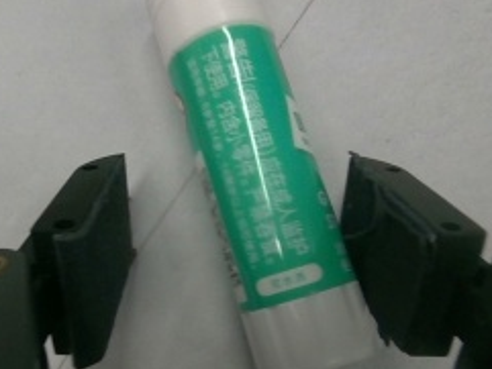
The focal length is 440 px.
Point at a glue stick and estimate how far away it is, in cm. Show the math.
Location: (260, 182)
Opposite edges: (209, 191), (314, 156)
Size in pixels = sqrt((314 - 209)^2 + (191 - 156)^2) = 111 px
Real size ≈ 2.2 cm
Distance from the camera = focal length * real size / size in pixels = 440 * 2.2 / 111 = 8.7 cm
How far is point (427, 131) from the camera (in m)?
0.110
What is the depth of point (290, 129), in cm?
8.5
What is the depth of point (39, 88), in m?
0.109
